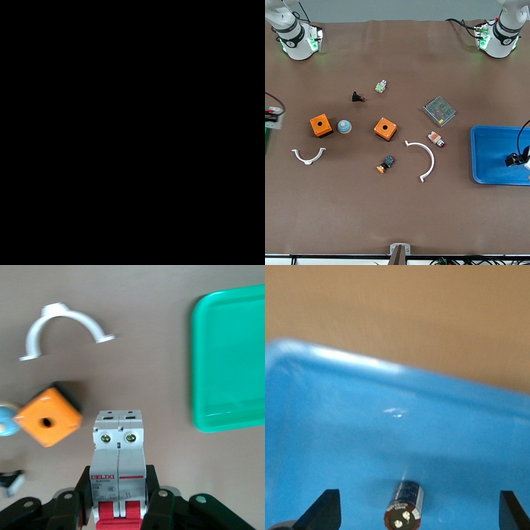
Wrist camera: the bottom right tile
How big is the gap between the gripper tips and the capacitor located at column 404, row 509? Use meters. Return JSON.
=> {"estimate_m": 0.044}
